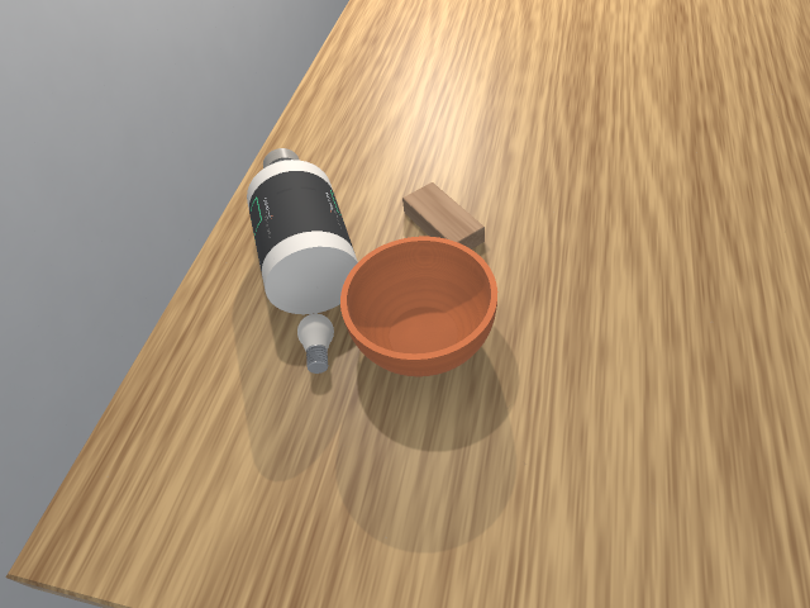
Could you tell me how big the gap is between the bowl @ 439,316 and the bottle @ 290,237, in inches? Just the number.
0.2

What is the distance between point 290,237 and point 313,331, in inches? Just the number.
2.5

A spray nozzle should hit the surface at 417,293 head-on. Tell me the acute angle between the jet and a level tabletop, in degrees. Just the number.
47

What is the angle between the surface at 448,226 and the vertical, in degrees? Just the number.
90

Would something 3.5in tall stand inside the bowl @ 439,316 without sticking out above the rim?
No

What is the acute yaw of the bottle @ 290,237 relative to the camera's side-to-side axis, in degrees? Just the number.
73

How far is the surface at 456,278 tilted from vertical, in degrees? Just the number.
26

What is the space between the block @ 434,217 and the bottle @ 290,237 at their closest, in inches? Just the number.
2.1

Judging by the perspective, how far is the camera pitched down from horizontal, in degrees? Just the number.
52

